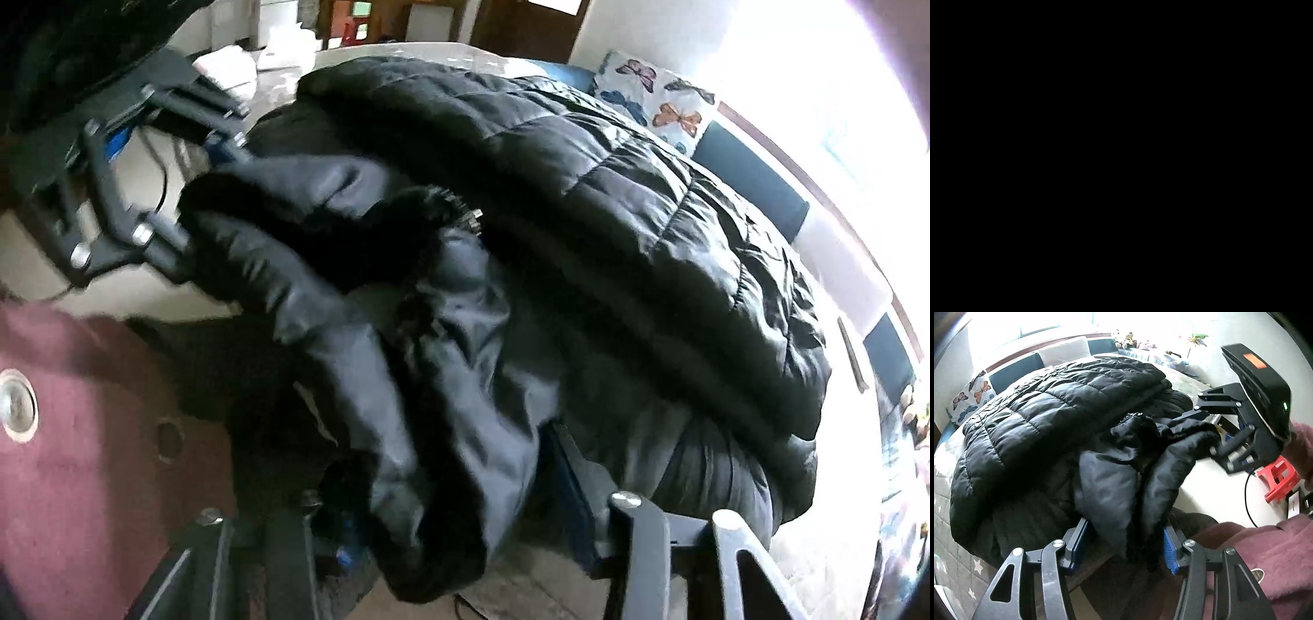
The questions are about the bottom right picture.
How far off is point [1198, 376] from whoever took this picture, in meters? 1.298 meters
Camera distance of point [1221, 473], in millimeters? 1138 millimeters
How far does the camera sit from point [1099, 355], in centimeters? 59.3 centimeters
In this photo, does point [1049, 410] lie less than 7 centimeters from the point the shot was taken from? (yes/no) No
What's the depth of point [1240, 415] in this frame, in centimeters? 11.3 centimeters
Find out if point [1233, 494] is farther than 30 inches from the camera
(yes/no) Yes
